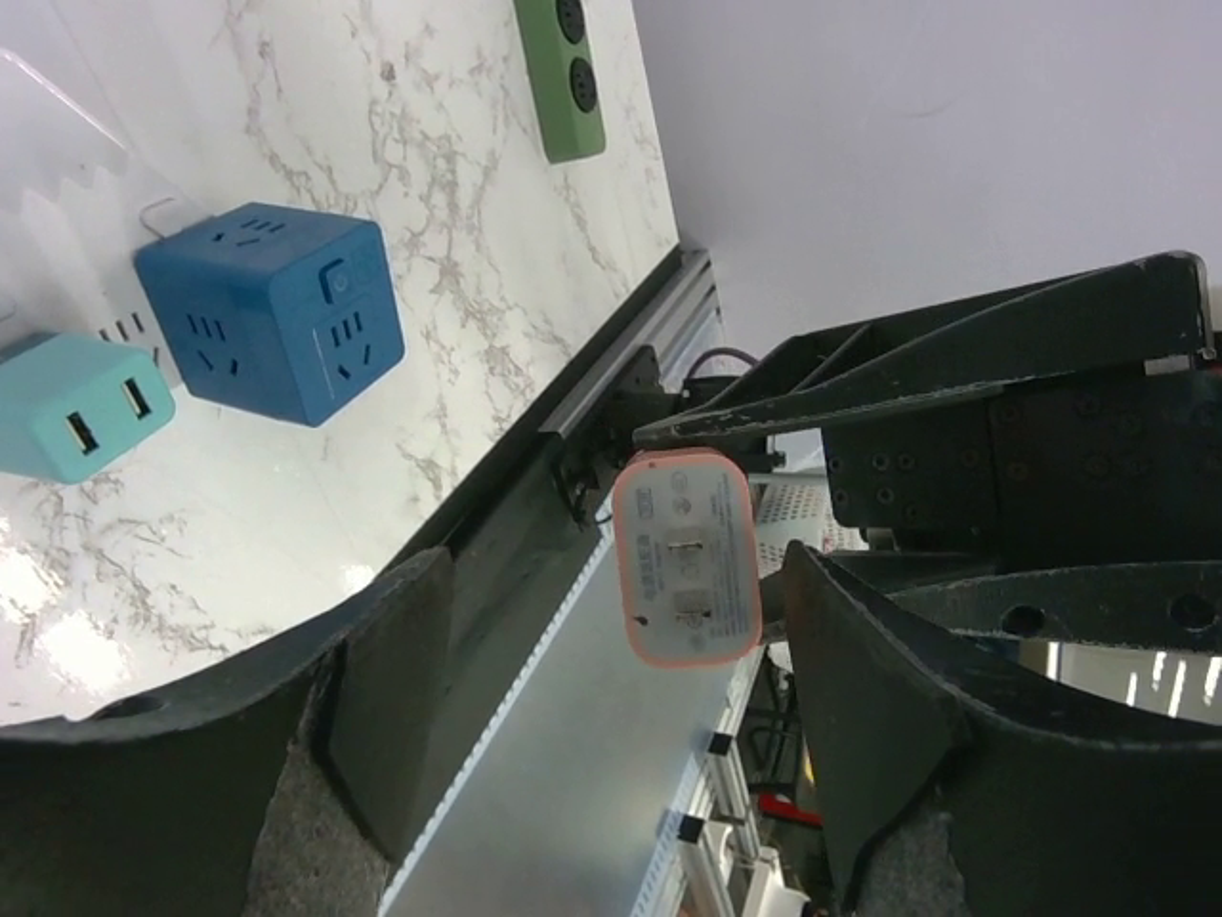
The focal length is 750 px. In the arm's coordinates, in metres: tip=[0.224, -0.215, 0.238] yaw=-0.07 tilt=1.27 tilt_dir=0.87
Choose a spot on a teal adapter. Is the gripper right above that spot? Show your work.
Teal adapter: pixel (83, 400)
Going straight down, the gripper lands at: (613, 554)
Offset right in the picture ≈ -0.023 m
Offset up in the picture ≈ 0.036 m
Picture right, in the arm's axes = (cos(yaw), sin(yaw)) = (cos(-0.07), sin(-0.07)) = (0.998, -0.070)
Picture up, in the arm's axes = (-sin(yaw), cos(yaw)) = (0.070, 0.998)
Move = offset right · picture right + offset up · picture up = -0.023 · (0.998, -0.070) + 0.036 · (0.070, 0.998) = (-0.020, 0.038) m
Target = tip + move = (0.224, -0.215) + (-0.020, 0.038) = (0.204, -0.177) m
Length of the move = √((-0.020)² + 0.038²) = 0.043 m
Lined up (within 0.02 m)? 0.043 ≥ 0.02, so no
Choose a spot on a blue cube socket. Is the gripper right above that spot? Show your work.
Blue cube socket: pixel (273, 297)
Going straight down, the gripper lands at: (613, 554)
Offset right in the picture ≈ 0.026 m (measured in the arm's xy plane; from this camera angle, the point appears left of the landing spot)
Offset up in the picture ≈ 0.071 m
Picture right, in the arm's axes = (cos(yaw), sin(yaw)) = (cos(-0.07), sin(-0.07)) = (0.998, -0.070)
Picture up, in the arm's axes = (-sin(yaw), cos(yaw)) = (0.070, 0.998)
Move = offset right · picture right + offset up · picture up = 0.026 · (0.998, -0.070) + 0.071 · (0.070, 0.998) = (0.031, 0.069) m
Target = tip + move = (0.224, -0.215) + (0.031, 0.069) = (0.255, -0.146) m
Length of the move = √(0.031² + 0.069²) = 0.076 m
Lined up (within 0.02 m)? 0.076 ≥ 0.02, so no
